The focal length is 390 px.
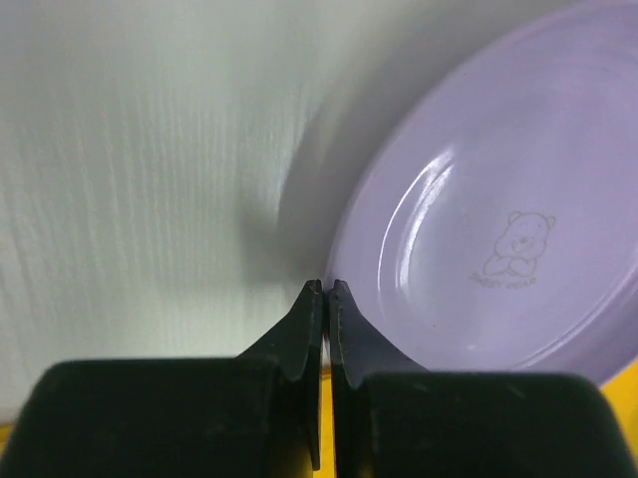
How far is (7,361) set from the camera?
0.125m

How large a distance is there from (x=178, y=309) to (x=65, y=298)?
3.5 cm

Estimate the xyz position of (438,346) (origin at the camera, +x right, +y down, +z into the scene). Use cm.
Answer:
(5.4, 5.0, 18.3)

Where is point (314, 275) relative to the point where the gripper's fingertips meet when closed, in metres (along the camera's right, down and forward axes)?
(-0.005, -0.005, 0.007)

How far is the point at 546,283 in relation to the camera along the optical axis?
0.185m

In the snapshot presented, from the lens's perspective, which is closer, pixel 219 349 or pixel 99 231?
pixel 99 231

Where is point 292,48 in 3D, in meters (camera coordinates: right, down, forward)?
(-0.010, -0.058, 0.118)

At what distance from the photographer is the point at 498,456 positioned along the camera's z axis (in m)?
0.029

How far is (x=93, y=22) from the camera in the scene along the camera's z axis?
0.098 m

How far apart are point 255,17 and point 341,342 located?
9.3 centimetres

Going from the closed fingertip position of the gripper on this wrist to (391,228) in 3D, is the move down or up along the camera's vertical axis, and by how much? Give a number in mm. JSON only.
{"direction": "up", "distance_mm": 23}

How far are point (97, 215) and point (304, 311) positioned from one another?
0.070 metres

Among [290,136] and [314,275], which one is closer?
[290,136]

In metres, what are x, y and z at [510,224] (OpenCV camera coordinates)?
(0.078, -0.006, 0.162)

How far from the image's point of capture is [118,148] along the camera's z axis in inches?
4.41

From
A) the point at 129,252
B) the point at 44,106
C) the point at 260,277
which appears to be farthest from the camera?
the point at 260,277

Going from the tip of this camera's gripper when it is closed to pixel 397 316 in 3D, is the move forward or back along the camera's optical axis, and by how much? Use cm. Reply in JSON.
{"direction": "forward", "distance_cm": 1.9}

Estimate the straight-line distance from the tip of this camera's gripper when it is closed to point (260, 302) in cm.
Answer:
2.6

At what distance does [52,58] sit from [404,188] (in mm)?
113

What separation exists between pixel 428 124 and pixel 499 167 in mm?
36

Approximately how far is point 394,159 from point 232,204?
5.9 centimetres

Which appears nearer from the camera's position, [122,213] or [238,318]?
[122,213]

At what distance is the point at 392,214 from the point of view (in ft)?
0.486

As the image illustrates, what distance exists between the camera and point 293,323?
0.099 m

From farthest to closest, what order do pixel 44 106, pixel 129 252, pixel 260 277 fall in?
pixel 260 277 → pixel 129 252 → pixel 44 106

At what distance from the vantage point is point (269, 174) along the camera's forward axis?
132 millimetres

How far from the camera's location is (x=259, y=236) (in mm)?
140
